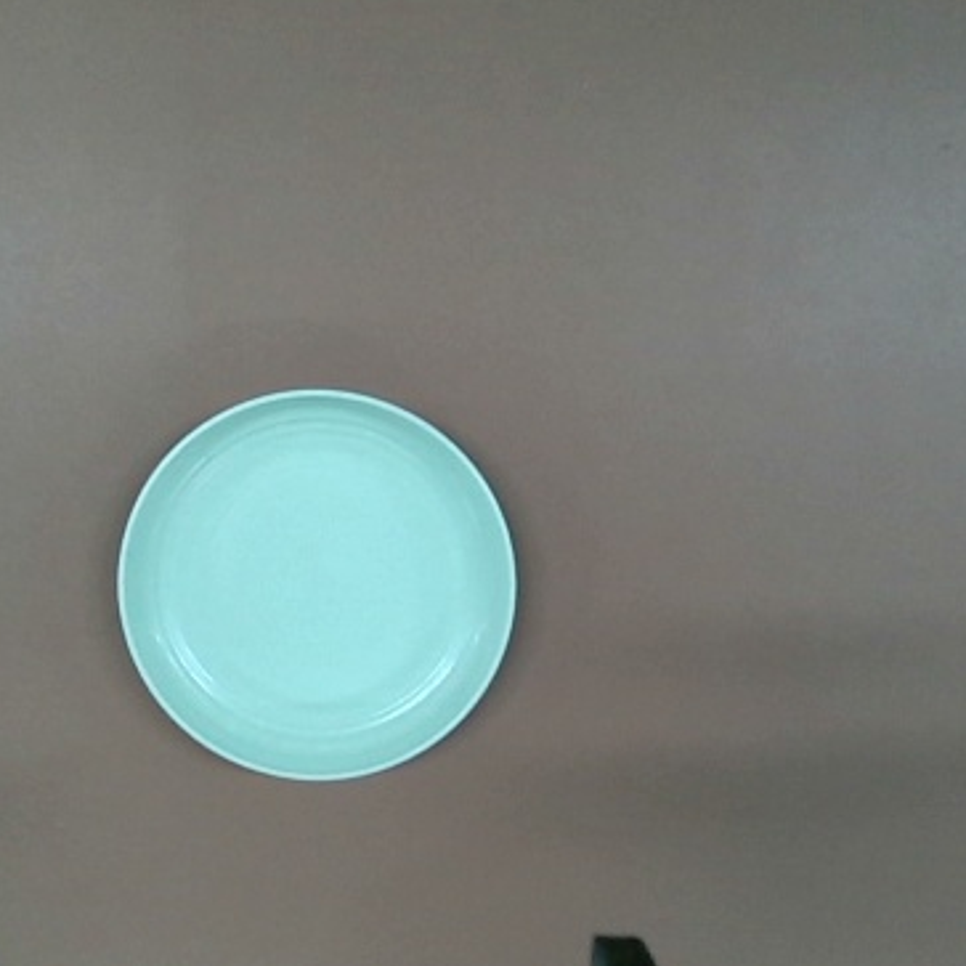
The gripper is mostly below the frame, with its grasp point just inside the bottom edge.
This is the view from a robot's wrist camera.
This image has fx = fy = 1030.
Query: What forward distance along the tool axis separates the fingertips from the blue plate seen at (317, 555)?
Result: 36.9cm
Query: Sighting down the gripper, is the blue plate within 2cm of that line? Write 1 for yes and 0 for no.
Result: 0
